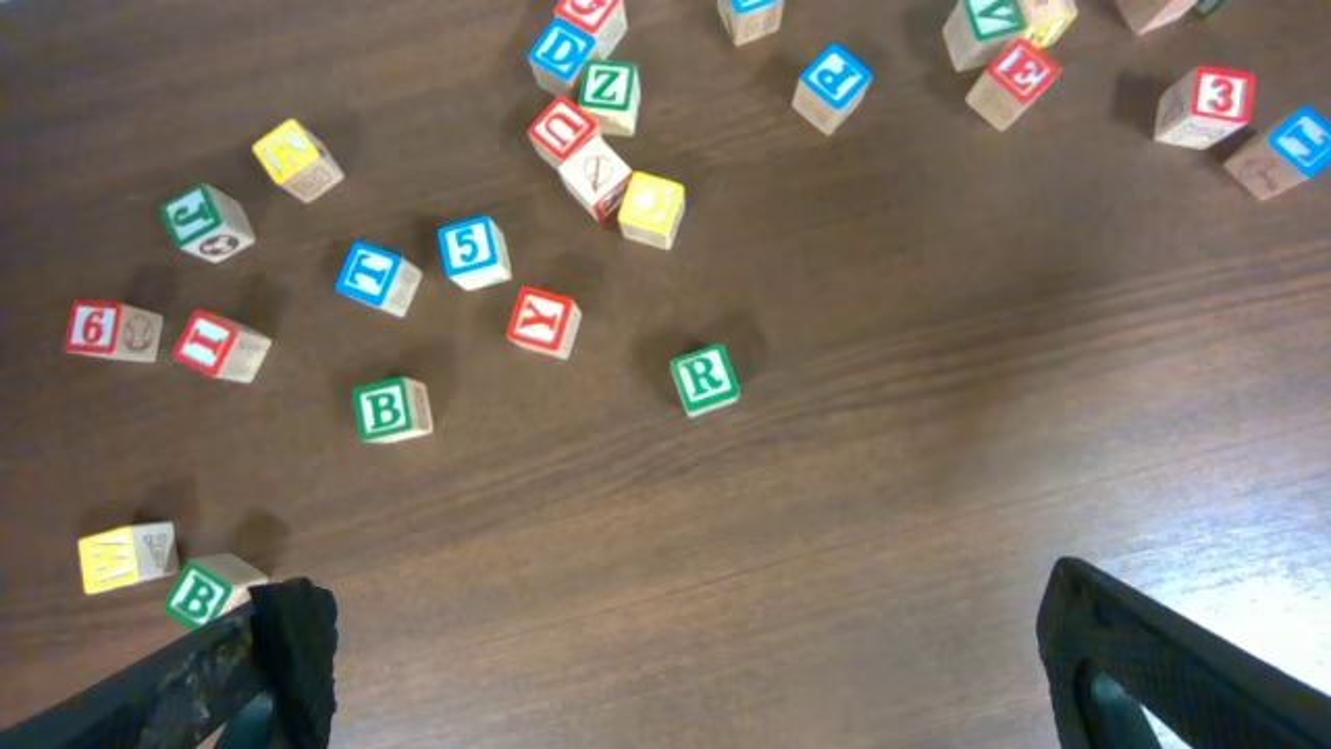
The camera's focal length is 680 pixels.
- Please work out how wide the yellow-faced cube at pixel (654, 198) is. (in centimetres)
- 3.2cm.
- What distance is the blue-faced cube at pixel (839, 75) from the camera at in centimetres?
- 37.9cm.
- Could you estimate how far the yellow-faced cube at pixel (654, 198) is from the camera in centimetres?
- 37.4cm.
